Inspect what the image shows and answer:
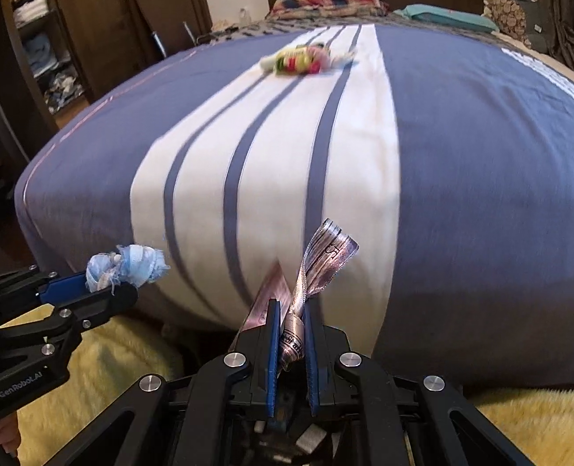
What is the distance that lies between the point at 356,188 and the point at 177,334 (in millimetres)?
536

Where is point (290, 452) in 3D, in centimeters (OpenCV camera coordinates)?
(0.5, 40.9, 38.7)

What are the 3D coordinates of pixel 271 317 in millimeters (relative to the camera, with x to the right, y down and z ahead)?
(-6, 32, 101)

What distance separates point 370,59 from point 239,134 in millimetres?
251

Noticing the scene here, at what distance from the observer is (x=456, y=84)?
0.693ft

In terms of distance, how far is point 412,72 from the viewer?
0.817 ft

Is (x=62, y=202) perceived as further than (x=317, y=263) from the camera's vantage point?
Yes

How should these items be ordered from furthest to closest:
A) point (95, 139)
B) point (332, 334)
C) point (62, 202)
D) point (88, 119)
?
1. point (88, 119)
2. point (95, 139)
3. point (62, 202)
4. point (332, 334)

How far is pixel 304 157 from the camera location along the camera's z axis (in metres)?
0.16

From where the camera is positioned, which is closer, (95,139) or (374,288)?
(374,288)

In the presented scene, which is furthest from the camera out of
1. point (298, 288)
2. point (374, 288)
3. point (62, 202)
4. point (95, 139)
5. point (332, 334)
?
point (95, 139)

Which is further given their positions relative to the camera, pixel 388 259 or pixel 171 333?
pixel 171 333

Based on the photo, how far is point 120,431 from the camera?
1.74 inches

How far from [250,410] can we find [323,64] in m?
0.33

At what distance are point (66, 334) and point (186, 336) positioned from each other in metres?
0.50

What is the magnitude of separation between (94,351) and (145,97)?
0.43 meters

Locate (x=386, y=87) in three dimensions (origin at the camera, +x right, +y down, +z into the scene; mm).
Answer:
(90, -134, 212)

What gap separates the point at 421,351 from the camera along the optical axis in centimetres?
16.6

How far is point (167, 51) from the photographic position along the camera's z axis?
4.274 ft

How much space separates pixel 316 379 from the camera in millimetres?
68

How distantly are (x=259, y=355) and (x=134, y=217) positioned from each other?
0.18 m

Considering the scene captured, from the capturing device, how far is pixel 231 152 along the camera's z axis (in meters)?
0.18

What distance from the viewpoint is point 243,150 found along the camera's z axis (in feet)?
0.58
